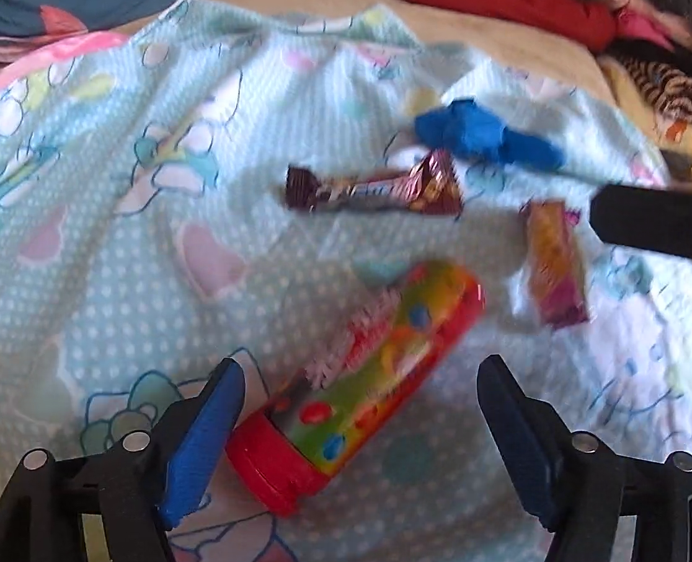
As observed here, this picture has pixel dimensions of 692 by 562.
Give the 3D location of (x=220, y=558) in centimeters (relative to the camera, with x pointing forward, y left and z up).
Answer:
(8.3, 3.6, -7.9)

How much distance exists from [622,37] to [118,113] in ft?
3.269

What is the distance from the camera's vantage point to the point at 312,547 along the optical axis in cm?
8.9

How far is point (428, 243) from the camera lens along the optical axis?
166 millimetres

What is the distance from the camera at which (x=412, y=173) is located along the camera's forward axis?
173 mm

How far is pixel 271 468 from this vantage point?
0.086 m

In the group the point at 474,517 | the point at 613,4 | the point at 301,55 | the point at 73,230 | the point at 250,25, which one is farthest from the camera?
the point at 613,4

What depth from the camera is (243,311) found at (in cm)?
12.5

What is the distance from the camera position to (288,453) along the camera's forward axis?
0.088 meters

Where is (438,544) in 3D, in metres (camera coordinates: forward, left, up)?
(0.091, -0.027, -0.078)

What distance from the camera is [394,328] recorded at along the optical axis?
110 mm

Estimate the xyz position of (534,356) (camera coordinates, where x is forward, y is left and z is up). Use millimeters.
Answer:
(132, -72, -29)

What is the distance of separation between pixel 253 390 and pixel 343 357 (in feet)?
0.116

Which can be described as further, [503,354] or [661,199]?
[503,354]

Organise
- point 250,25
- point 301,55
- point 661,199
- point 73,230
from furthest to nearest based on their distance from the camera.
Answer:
point 250,25 > point 301,55 > point 73,230 > point 661,199

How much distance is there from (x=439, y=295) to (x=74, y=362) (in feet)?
0.404

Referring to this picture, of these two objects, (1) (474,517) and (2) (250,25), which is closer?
(1) (474,517)

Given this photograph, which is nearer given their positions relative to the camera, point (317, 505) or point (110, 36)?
point (317, 505)

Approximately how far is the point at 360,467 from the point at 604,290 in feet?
0.459

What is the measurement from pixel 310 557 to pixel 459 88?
0.289 metres

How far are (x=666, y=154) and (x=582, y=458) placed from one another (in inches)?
37.91

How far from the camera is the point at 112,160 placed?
16.9 cm

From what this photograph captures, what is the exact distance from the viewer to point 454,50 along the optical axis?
11.22 inches
